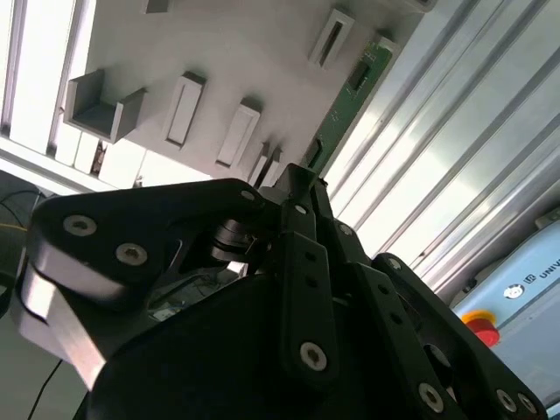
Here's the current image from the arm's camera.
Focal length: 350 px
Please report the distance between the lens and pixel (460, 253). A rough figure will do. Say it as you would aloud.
thirty-four centimetres
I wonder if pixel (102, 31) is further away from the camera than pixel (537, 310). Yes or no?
no
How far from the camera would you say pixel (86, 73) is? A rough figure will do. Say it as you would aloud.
twenty-six centimetres
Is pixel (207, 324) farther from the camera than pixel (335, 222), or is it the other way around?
pixel (335, 222)
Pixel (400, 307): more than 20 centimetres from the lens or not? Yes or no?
no
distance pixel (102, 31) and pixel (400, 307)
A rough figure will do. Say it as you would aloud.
twenty-seven centimetres
